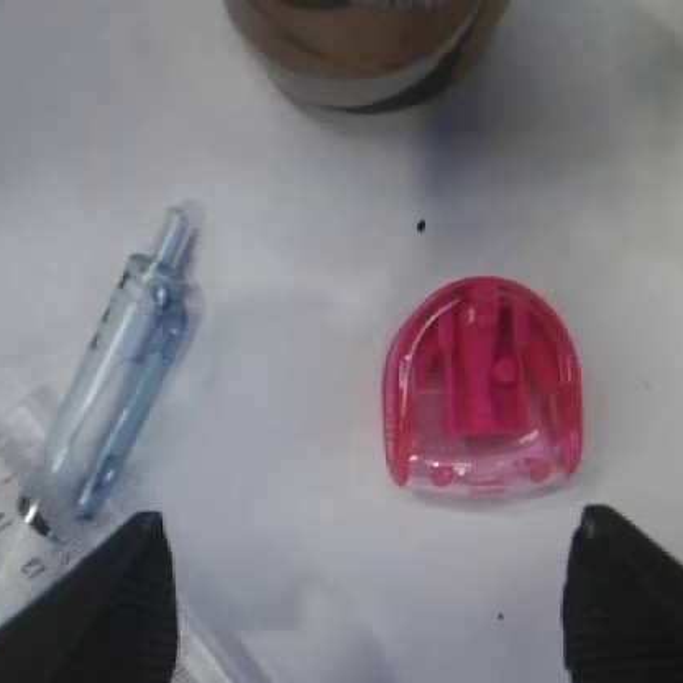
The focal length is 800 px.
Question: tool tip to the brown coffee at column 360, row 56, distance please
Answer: about 81 millimeters

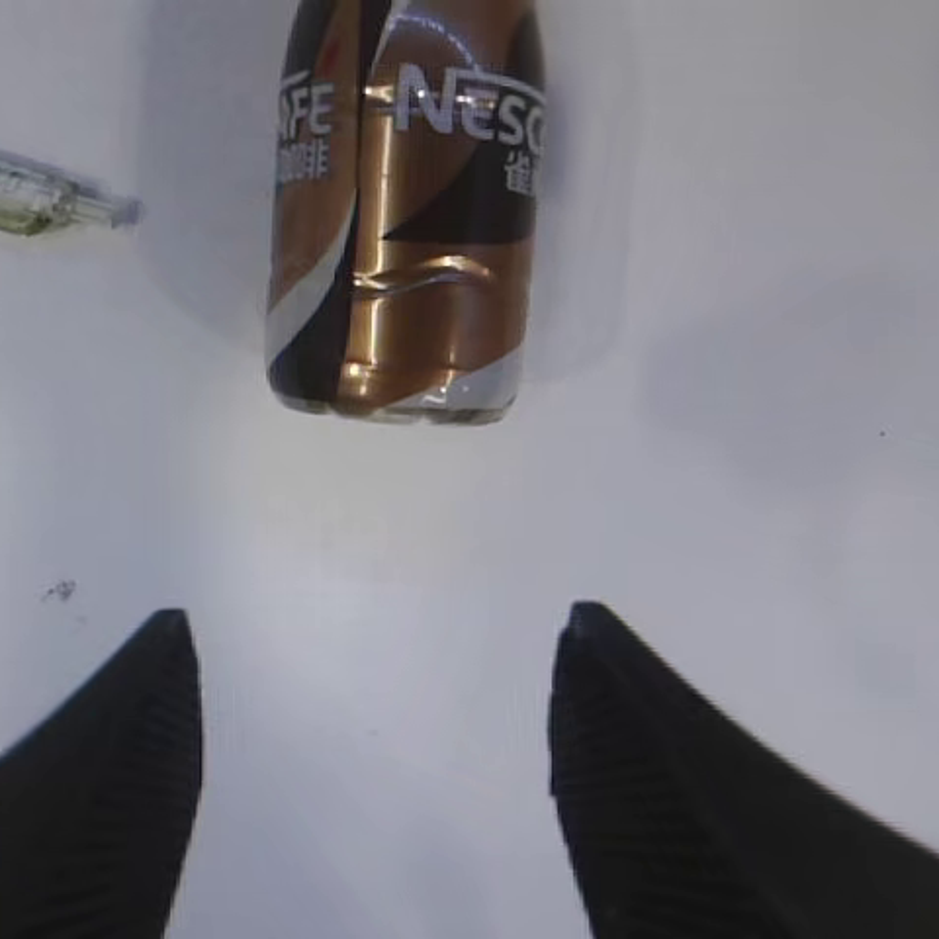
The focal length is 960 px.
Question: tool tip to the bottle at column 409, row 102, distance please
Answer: about 111 millimeters

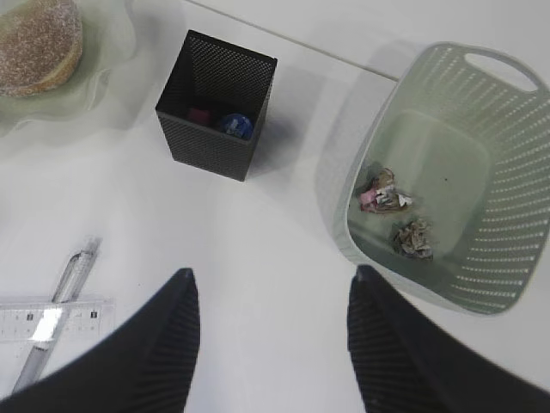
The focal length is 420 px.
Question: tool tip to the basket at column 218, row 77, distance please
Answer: about 278 millimeters

